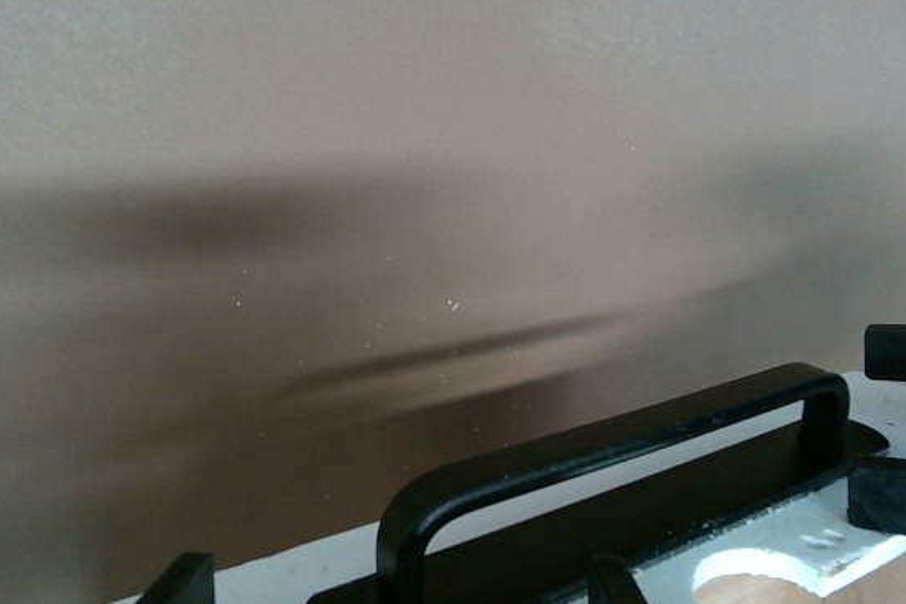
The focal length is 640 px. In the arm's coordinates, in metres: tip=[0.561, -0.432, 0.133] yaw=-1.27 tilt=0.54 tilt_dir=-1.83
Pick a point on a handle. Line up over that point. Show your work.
Handle: pixel (444, 494)
Where the gripper would land: (404, 569)
Gap right in the image ≈ 0.008 m
Gap up in the image ≈ 0.026 m
Image right, in the arm's axes = (cos(yaw), sin(yaw)) = (cos(-1.27), sin(-1.27)) = (0.296, -0.955)
Image up, in the arm's axes = (-sin(yaw), cos(yaw)) = (0.955, 0.296)
Move = gap right × image right + gap up × image up = 0.008 × (0.296, -0.955) + 0.026 × (0.955, 0.296) = (0.027, 0.000) m
Target = tip + move = (0.561, -0.432) + (0.027, 0.000) = (0.588, -0.432) m
Length of the move = √(0.027² + 0.000²) = 0.027 m
Lined up already (within 0.02 m)? 0.027 ≥ 0.02, so no
